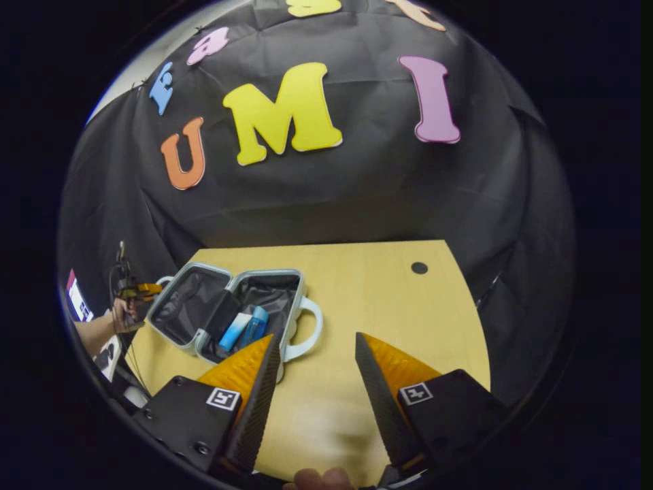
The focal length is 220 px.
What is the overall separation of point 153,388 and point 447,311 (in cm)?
79.8

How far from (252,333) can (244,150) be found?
641 mm

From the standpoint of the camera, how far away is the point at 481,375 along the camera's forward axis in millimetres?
297

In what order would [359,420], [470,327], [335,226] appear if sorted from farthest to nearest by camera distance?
[335,226], [470,327], [359,420]

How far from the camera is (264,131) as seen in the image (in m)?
0.629

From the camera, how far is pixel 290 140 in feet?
2.111

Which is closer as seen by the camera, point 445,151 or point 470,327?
point 470,327

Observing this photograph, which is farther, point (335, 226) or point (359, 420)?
point (335, 226)

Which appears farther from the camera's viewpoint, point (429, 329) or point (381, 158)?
point (381, 158)

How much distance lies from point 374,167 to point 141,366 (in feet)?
3.291

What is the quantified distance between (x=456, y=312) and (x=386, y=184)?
0.485 m

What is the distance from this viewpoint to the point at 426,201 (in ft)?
2.328

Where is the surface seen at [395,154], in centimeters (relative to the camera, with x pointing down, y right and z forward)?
(-32.5, 21.9, 63.2)

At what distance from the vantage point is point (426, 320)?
1.534ft

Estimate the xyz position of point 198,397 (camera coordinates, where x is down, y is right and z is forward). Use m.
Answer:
(0.068, -0.050, 0.057)

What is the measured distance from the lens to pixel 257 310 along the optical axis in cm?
49.2

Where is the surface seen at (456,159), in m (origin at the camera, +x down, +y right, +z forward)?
(-0.328, 0.430, 0.600)

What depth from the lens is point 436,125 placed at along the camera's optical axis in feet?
1.785

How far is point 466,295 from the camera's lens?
1.650 ft

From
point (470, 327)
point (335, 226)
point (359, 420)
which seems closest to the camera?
point (359, 420)

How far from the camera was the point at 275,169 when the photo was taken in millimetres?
706

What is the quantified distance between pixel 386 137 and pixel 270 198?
456 millimetres

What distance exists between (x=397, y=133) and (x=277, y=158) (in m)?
0.395
